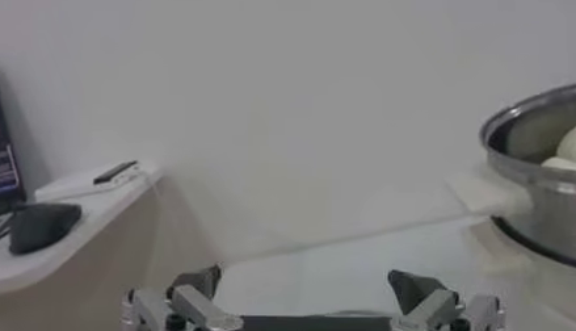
[request] I want to know how far pixel <175, 220> is from pixel <46, 11>. Use millimetres.
[reply] 409 mm
[request] From this vantage point, how far off is pixel <356, 275>, in millimetres?
[reply] 639 mm
[request] Using depth, how far is pixel <541, 88> from pixel <239, 248>, in millimetres?
[reply] 556 mm
[request] Give me the range from the camera to pixel <239, 248>. Use millimetres.
[reply] 783 mm
[request] What is the true 3D distance from pixel <356, 275> to pixel <268, 37>, in millimetres?
[reply] 387 mm
[request] Say which is nearer to the lens: pixel <436, 80> or pixel <175, 220>.
[reply] pixel <436, 80>
[request] How far off is pixel <541, 88> from whoever took this picture, in millimetres?
[reply] 642 mm
[request] Does the gap between the lens and pixel <268, 37> exceed 300 mm? True or false?
[reply] true
